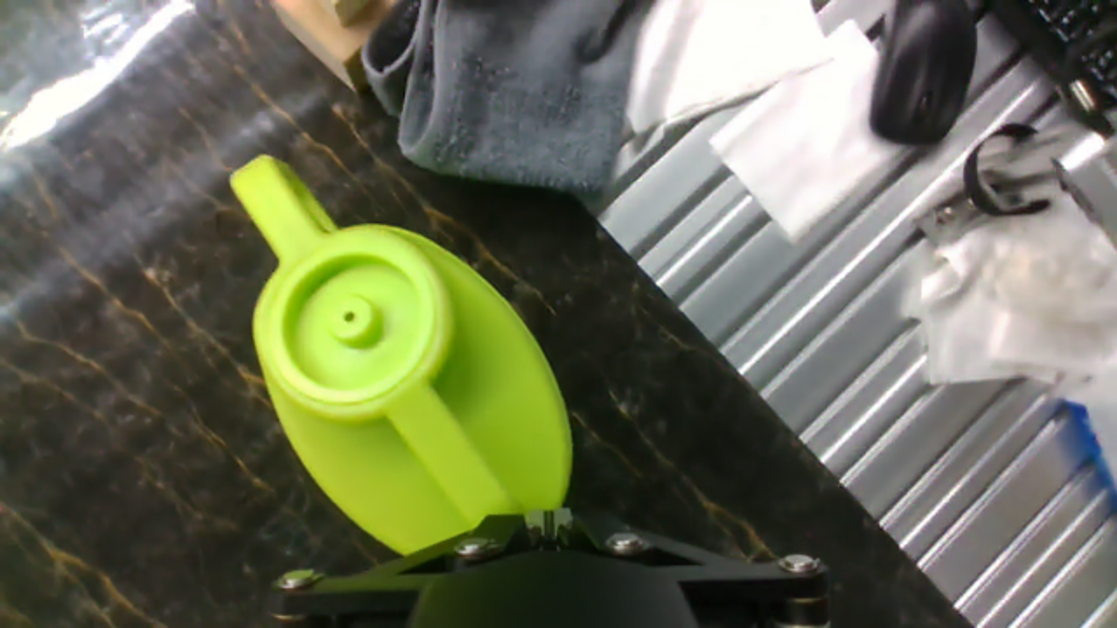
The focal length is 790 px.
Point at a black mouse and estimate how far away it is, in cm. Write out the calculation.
Pixel: (929, 54)
Edges: (880, 62), (969, 78)
Apparent size = sqrt((969 - 880)**2 + (78 - 62)**2) = 90 px
Real size ~ 5.7 cm
Depth = focal length * real size / apparent size = 790 * 5.7 / 90 = 50.0 cm
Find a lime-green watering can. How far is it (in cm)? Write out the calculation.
Pixel: (412, 386)
Edges: (264, 376), (506, 302)
Apparent size = sqrt((506 - 264)**2 + (376 - 302)**2) = 253 px
Real size ~ 10.7 cm
Depth = focal length * real size / apparent size = 790 * 10.7 / 253 = 33.4 cm
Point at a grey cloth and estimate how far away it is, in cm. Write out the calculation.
Pixel: (498, 72)
Edges: (377, 96), (625, 96)
Apparent size = 625 - 377 = 248 px
Real size ~ 14.9 cm
Depth = focal length * real size / apparent size = 790 * 14.9 / 248 = 47.5 cm
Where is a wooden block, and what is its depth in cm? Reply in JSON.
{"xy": [332, 40], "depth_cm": 42.3}
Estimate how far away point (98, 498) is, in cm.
45.8
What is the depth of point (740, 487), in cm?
51.0
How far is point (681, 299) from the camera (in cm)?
50.9
